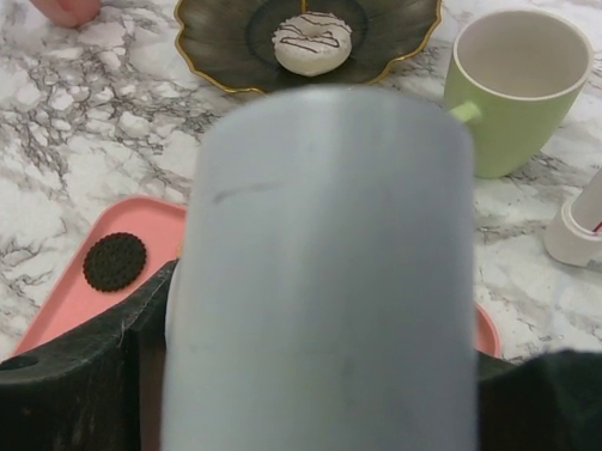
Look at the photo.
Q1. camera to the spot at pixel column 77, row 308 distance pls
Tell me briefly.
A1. I'd say 34.5 cm.

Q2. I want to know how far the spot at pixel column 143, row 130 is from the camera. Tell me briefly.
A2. Its depth is about 42.6 cm.

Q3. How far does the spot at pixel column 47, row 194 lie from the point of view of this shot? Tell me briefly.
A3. The camera is 40.4 cm from the spot at pixel column 47, row 194.

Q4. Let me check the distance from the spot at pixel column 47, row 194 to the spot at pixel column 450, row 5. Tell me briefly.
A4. ~42.4 cm

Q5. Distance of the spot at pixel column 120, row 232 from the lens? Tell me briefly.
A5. Looks like 36.8 cm.

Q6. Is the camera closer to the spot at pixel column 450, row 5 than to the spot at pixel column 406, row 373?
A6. No

